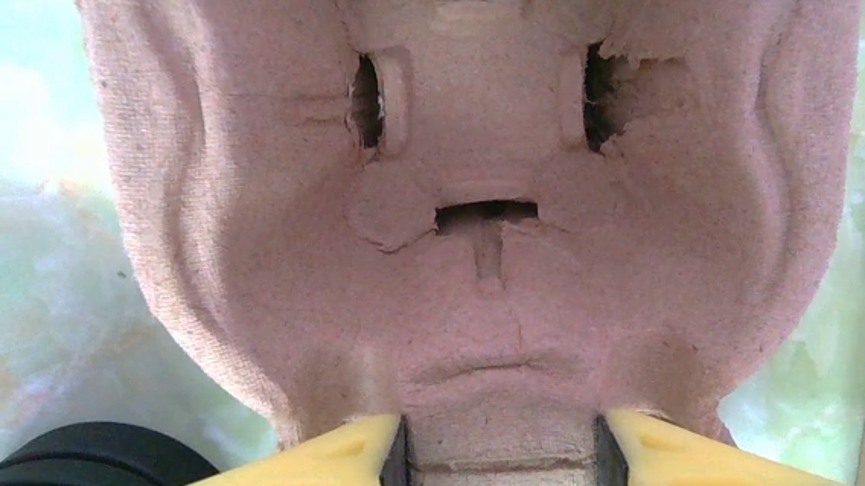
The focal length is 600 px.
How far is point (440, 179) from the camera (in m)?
0.124
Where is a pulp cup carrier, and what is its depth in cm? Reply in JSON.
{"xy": [472, 147], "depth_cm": 12.6}
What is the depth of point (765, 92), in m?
0.084
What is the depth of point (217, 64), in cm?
8.6
